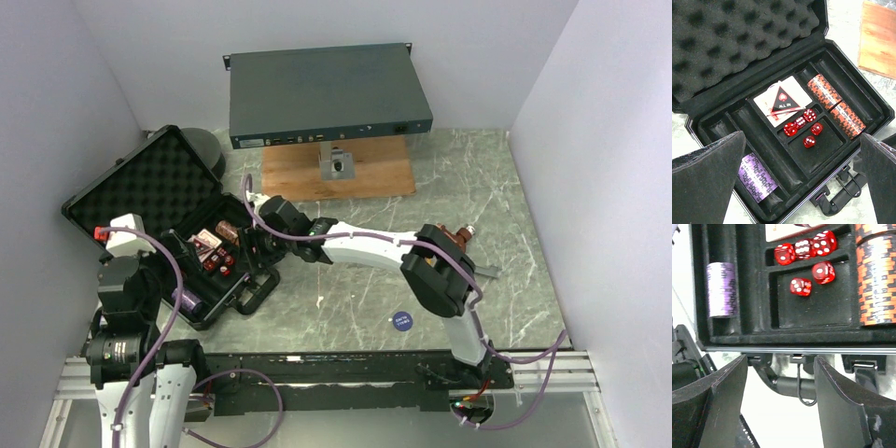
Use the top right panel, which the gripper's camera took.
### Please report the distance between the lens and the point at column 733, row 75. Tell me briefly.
Somewhere near 35.6 centimeters.

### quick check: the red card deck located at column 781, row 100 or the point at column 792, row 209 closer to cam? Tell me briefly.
The point at column 792, row 209 is closer to the camera.

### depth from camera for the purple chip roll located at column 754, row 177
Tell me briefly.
Its depth is about 31.0 centimeters.

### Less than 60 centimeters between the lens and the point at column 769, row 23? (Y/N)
Y

